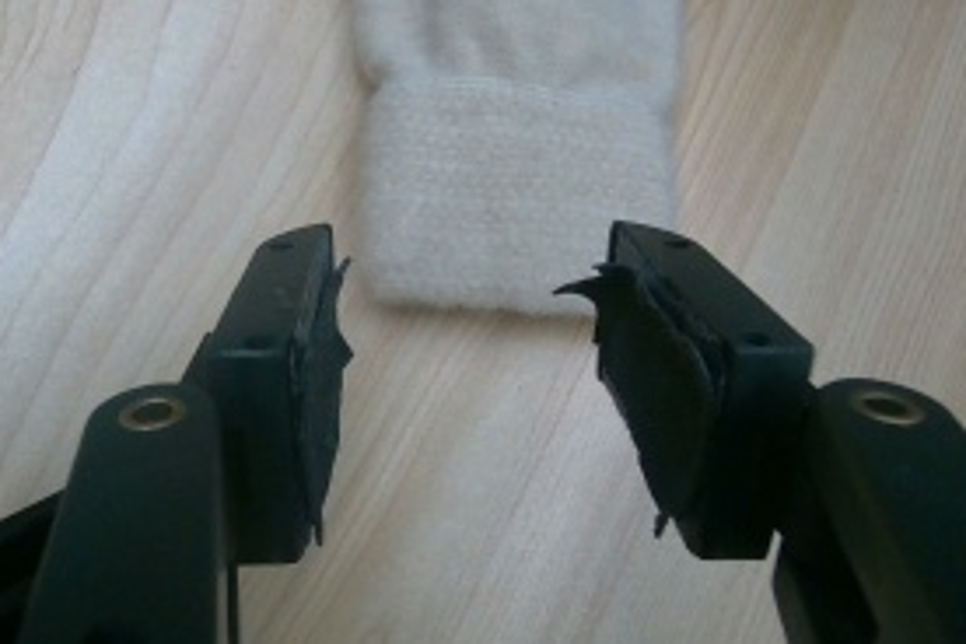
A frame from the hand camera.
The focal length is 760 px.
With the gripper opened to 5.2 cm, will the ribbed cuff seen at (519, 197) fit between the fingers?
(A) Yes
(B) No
(B) No
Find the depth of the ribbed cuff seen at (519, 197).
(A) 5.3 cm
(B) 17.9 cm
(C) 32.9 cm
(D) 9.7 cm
(B) 17.9 cm
